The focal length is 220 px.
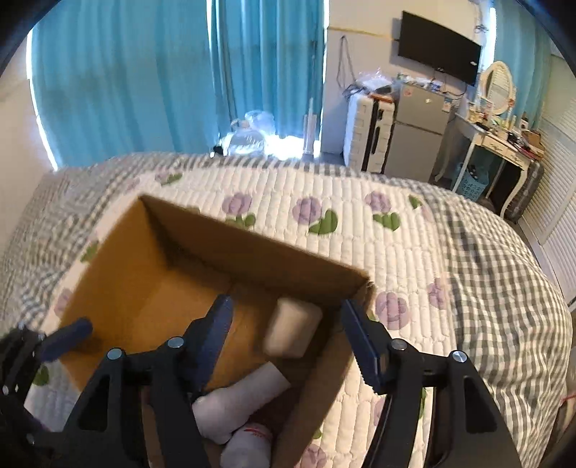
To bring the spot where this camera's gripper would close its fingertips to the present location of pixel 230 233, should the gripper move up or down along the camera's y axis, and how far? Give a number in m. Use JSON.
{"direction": "up", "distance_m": 0.043}

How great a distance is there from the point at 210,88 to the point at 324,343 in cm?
203.2

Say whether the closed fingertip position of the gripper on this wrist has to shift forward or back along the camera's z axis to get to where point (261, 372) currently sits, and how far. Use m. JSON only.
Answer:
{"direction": "forward", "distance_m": 0.045}

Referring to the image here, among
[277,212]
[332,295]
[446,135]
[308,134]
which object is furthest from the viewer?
[308,134]

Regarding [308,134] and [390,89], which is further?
[308,134]

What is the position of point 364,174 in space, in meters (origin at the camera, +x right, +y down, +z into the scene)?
(0.141, -0.124, 0.376)

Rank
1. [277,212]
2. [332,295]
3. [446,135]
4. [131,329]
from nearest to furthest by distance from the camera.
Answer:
[332,295] → [131,329] → [277,212] → [446,135]

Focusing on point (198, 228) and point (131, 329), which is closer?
point (198, 228)

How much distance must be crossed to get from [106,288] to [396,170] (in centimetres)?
177.6

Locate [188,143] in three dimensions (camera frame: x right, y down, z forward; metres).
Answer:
(-0.739, -0.731, 1.419)

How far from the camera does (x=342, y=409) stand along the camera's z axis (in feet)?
0.542

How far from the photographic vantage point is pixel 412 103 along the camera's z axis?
1092 mm

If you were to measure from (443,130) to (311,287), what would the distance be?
1690mm

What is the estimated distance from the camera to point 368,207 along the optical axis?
30.6 cm

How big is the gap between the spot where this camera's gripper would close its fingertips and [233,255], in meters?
0.087

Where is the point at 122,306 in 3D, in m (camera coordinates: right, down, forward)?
(-0.183, 0.072, 0.189)

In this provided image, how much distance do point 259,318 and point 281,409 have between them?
100mm

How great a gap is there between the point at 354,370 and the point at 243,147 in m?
1.378

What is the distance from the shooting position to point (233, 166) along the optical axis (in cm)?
36.8

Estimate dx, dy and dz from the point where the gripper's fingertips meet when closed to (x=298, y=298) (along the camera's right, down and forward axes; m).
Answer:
(0.010, 0.020, 0.088)

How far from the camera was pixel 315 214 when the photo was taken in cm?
30.2

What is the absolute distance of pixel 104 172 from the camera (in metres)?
0.371

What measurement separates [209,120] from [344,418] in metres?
2.045

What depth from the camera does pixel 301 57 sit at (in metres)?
1.372

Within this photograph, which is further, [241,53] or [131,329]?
[241,53]

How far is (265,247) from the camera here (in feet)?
0.526

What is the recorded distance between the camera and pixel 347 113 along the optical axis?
5.265 ft
